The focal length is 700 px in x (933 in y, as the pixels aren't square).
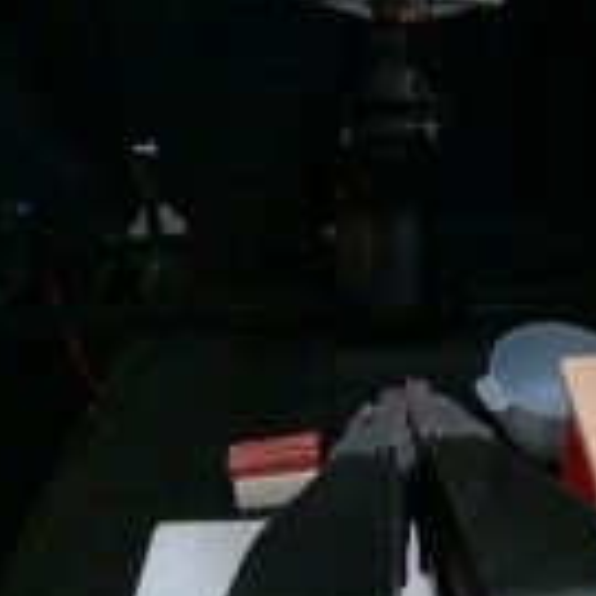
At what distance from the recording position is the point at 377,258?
72.7 cm

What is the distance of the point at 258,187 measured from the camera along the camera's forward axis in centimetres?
92.3

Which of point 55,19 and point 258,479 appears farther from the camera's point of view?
point 55,19

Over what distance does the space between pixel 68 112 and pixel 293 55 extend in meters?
0.297

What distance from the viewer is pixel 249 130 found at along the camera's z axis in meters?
0.904

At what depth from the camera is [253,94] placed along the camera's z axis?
2.923 ft

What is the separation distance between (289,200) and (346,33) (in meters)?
0.177

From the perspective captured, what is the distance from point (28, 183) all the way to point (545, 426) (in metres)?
0.696

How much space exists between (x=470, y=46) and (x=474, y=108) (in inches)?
2.24

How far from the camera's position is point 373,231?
0.727m

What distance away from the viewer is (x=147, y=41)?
2.914 ft

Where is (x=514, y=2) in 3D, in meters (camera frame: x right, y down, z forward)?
(0.259, -0.265, 0.815)

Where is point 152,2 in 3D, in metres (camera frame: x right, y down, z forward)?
(-0.174, -0.268, 0.874)

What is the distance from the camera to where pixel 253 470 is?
22.59 inches

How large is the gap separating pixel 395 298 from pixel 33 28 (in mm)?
526

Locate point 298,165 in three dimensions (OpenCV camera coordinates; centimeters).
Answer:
(0.2, -12.8, 90.9)

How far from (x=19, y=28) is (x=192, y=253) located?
0.293 metres

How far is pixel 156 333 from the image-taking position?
2.634ft

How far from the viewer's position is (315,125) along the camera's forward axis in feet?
2.926
